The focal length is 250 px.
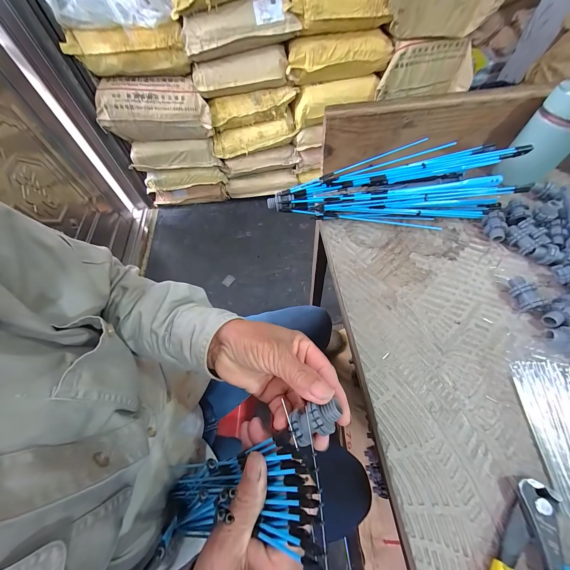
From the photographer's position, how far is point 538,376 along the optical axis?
242 mm

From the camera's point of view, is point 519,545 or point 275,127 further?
point 275,127

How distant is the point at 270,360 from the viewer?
0.649ft

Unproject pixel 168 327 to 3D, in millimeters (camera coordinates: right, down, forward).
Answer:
(-116, 42, 246)

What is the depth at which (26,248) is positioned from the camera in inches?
7.01

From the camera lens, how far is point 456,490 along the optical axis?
0.662ft

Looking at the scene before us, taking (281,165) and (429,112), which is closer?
(429,112)

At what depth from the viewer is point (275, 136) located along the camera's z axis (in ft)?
3.999

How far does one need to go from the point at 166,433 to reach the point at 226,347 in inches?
7.01

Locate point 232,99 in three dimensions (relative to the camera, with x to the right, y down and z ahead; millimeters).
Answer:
(-235, -826, 1098)

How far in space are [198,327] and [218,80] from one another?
1.189 meters

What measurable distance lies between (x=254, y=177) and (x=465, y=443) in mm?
1383

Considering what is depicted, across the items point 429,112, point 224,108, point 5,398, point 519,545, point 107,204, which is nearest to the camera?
point 5,398

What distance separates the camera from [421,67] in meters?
1.061

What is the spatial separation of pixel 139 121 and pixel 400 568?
171.0 centimetres

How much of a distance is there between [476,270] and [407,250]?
0.274 ft

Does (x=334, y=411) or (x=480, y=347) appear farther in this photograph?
(x=480, y=347)

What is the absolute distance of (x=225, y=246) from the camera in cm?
130.8

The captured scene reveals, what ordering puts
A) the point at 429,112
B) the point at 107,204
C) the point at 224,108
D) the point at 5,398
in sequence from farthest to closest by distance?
the point at 107,204, the point at 224,108, the point at 429,112, the point at 5,398

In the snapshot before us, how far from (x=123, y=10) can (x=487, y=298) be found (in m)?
1.291

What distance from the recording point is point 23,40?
80.0 cm

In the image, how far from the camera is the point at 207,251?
1.290 metres

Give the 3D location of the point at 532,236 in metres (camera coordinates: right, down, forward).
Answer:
(0.306, -0.059, 0.306)
